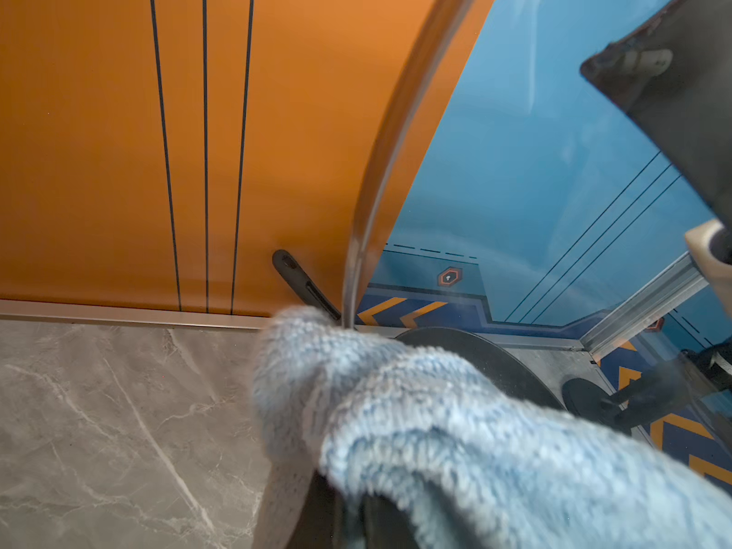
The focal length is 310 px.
Work out how far the spot at (19,471) is from the camera's viewpoint. Tell me briefly.
Looks like 27.5 cm.
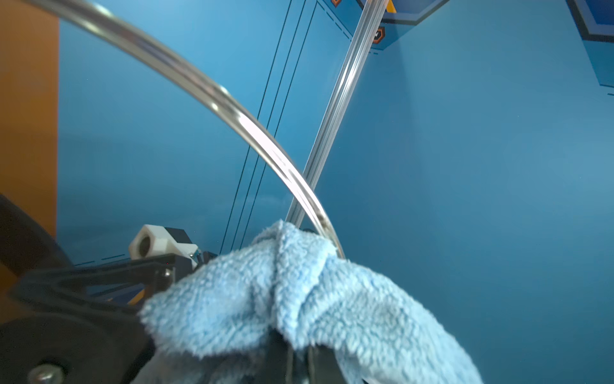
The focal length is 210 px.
Work out how far the spot at (143,284) is from the camera's viewpoint. Tell me briefly.
Looks like 15.7 cm.
